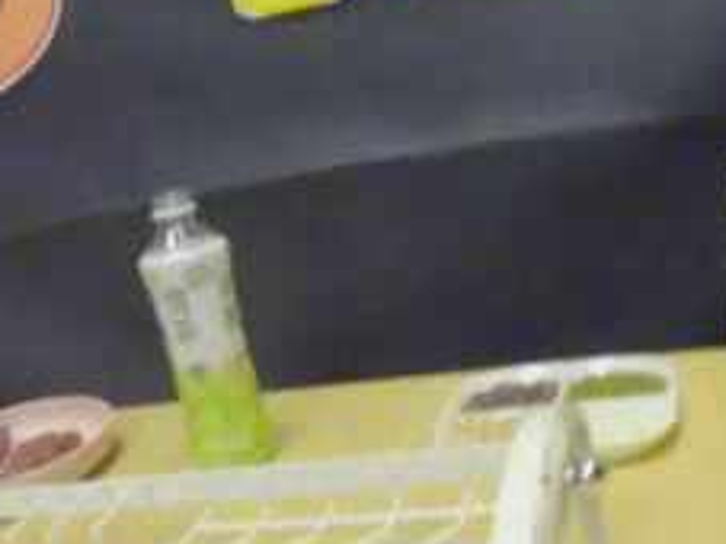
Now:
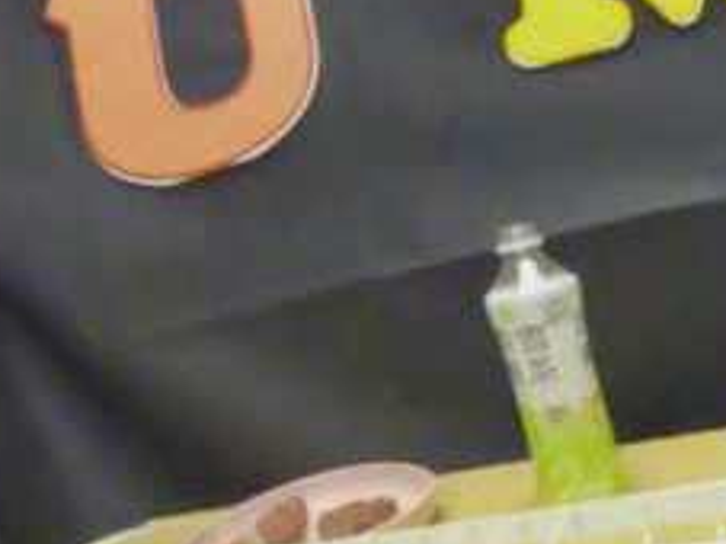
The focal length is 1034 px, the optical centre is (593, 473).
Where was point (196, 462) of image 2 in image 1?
out of view
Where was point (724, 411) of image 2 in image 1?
[402, 360]
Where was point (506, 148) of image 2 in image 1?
[229, 95]
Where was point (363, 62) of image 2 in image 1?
[104, 6]
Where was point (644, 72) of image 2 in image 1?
[364, 26]
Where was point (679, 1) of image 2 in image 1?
out of view
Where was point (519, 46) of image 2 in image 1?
out of view
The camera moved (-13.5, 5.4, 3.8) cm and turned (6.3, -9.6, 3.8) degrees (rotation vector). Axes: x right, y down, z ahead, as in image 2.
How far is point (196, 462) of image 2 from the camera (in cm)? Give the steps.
Match in image 1: out of view, so can't triangulate
Depth ≈ 98.8 cm
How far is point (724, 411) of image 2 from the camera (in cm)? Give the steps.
Match in image 1: (402, 360)
Lens distortion: too large to triangulate
Depth ≈ 88.2 cm
